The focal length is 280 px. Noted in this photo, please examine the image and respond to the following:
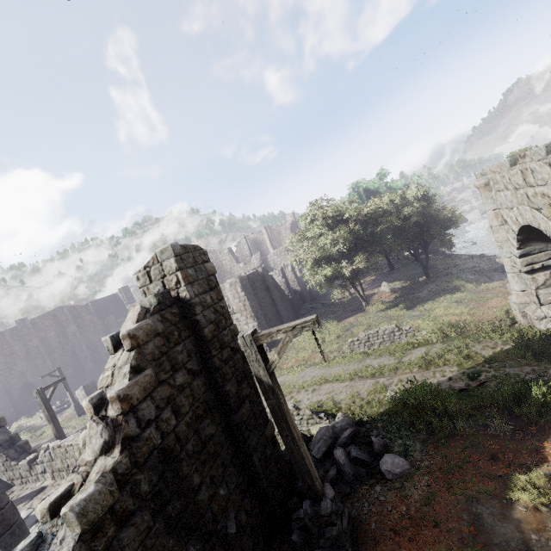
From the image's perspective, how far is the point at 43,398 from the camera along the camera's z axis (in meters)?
13.8

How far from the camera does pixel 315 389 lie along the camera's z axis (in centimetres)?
1201

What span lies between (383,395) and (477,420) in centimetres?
286

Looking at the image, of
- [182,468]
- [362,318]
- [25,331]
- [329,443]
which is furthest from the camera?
[25,331]

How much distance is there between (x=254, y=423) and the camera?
700 cm

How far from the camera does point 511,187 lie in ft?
27.8

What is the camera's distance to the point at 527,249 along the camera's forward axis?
9453 millimetres

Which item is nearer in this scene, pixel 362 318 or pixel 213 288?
pixel 213 288

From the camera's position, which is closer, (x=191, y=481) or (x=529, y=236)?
(x=191, y=481)

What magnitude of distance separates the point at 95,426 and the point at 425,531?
624 centimetres

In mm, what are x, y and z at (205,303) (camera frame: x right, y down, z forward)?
(-1716, 684, 6738)

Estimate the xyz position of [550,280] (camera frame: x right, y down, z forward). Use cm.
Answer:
(953, 16, 955)

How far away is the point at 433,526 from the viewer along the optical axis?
5.23 m

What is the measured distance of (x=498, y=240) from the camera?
415 inches

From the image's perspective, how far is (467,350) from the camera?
10.1 m

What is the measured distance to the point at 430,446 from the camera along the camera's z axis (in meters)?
6.99

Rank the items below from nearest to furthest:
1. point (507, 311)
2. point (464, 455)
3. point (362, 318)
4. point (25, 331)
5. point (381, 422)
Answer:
point (464, 455) < point (381, 422) < point (507, 311) < point (362, 318) < point (25, 331)

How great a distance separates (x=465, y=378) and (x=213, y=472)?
26.3ft

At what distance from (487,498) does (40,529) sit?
7.43 m

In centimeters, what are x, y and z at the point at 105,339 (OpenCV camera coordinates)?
(-322, 121, 522)

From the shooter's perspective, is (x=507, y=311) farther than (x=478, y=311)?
No

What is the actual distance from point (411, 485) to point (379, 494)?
29.5 inches

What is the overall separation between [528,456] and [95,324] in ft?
161
